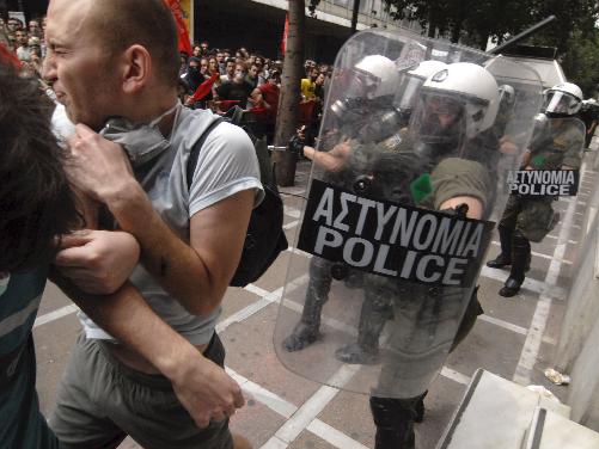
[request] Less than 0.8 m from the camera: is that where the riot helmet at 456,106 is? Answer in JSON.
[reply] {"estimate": false}
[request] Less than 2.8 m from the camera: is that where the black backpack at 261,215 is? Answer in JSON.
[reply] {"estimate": true}
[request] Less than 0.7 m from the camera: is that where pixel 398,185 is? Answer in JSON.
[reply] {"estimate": false}
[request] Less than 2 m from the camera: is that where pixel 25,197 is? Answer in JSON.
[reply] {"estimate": true}
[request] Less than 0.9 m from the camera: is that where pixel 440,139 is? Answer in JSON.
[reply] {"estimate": false}
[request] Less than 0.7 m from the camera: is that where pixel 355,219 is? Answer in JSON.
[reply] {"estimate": false}
